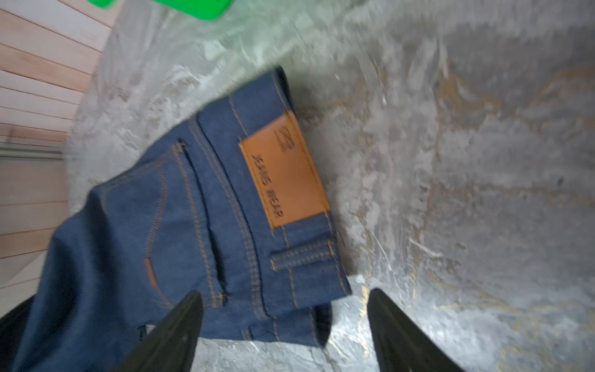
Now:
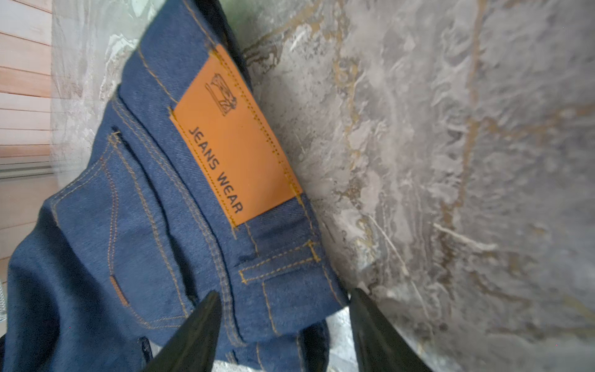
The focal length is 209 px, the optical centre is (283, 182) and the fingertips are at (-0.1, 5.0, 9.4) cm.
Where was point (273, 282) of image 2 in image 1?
[298, 269]
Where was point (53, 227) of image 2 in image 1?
[97, 209]
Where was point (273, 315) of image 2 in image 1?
[295, 293]
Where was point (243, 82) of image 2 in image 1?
[301, 136]
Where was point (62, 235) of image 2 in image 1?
[105, 218]
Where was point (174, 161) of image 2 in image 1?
[231, 174]
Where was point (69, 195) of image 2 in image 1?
[121, 185]
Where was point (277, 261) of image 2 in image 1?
[304, 254]
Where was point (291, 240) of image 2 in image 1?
[316, 240]
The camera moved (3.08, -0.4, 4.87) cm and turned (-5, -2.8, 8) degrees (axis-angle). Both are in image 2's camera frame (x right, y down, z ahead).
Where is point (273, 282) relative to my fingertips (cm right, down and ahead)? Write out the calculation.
Match in image 1: (298, 269)
Lens distortion: small
With the camera's turn undone = (298, 269) rotated by (5, 2.8, -8) degrees = (318, 245)
Disparity in x = 318 - 273 = 45 px
Pixels from centre = 318 - 283 = 35 px
Depth = (focal length * move right - pixels from centre * move ahead) / disparity = (209 * 3.08 - 35 * 4.87) / 45 = (643.72 - 170.45) / 45 = 473.27 / 45 = 10.5 cm
Right of the camera ~ -0.5 cm
Down from the camera ~ 4.7 cm
Offset = (right, down, depth) - fingertips = (-0.5, 4.7, 10.5) - (-0.1, 5.0, 9.4) = (-0.4, -0.3, 1.1) cm
Is that point where the fingertips would close? maybe
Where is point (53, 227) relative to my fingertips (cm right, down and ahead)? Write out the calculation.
Match in image 1: (97, 209)
Lens distortion: small
With the camera's turn undone = (97, 209) rotated by (5, 2.8, -8) degrees = (121, 214)
Disparity in x = 121 - 53 = 68 px
Pixels from centre = 121 - 283 = -162 px
Depth = (focal length * move right - pixels from centre * move ahead) / disparity = (209 * 3.08 - (-162) * 4.87) / 68 = (643.72 - (-788.94)) / 68 = 1432.66 / 68 = 21.1 cm
Right of the camera ~ -23.3 cm
Down from the camera ~ 4.2 cm
Offset = (right, down, depth) - fingertips = (-23.3, 4.2, 21.1) - (-0.1, 5.0, 9.4) = (-23.2, -0.8, 11.7) cm
Is that point where the fingertips would close? no
